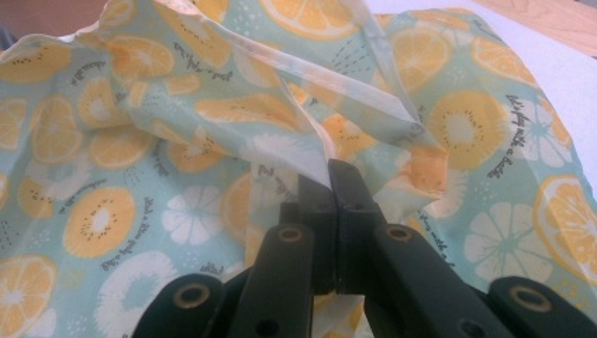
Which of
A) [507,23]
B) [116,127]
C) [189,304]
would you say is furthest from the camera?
[507,23]

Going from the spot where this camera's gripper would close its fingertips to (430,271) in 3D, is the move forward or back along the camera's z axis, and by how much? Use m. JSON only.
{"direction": "back", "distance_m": 0.054}

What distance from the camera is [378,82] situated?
17.5 cm

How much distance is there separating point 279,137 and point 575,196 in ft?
0.435

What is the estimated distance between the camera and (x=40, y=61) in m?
0.172

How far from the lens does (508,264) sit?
0.421 ft

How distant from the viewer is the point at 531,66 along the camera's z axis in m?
0.241

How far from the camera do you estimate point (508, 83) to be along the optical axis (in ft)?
0.535

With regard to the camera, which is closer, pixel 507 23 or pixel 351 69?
pixel 351 69

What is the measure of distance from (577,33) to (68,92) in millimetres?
395

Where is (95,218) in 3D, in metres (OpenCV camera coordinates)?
(-0.116, 0.029, 0.173)

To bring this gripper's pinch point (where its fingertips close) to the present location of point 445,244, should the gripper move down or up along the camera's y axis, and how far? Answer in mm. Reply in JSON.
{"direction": "down", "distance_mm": 31}

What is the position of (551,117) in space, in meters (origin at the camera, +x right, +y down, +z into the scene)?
(0.126, -0.025, 0.151)

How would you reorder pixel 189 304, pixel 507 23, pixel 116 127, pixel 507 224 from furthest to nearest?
pixel 507 23, pixel 116 127, pixel 507 224, pixel 189 304

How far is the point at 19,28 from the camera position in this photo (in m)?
0.244

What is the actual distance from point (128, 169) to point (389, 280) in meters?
0.174

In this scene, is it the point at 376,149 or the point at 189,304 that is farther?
the point at 376,149

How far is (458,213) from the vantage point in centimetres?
15.4

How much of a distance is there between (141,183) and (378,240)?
0.517ft

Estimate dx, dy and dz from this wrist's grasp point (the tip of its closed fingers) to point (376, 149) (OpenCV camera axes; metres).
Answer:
(0.030, -0.016, 0.037)

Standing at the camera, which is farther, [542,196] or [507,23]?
[507,23]

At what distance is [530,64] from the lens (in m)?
0.243

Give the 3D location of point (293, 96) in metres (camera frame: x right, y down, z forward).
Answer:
(-0.002, -0.032, 0.137)

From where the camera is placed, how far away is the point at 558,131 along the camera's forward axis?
0.148 metres

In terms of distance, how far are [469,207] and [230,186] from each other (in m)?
0.128

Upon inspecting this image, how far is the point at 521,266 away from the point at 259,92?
135 mm

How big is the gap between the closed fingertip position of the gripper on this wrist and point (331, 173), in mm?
15
